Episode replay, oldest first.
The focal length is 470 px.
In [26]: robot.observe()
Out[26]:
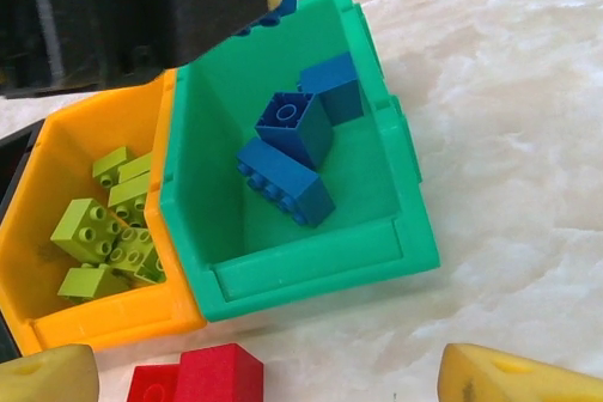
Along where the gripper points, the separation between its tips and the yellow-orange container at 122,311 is 0.13 m.
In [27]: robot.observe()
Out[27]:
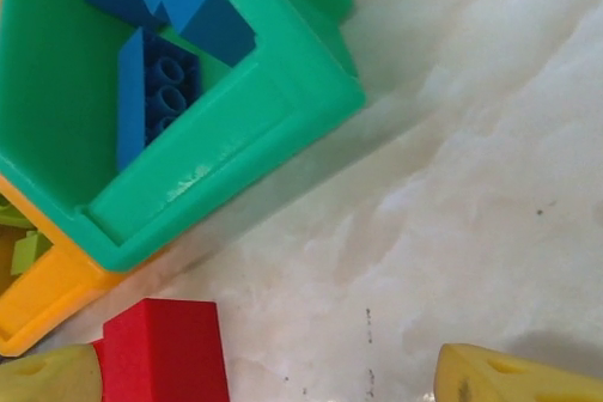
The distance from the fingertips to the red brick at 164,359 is 0.08 m.
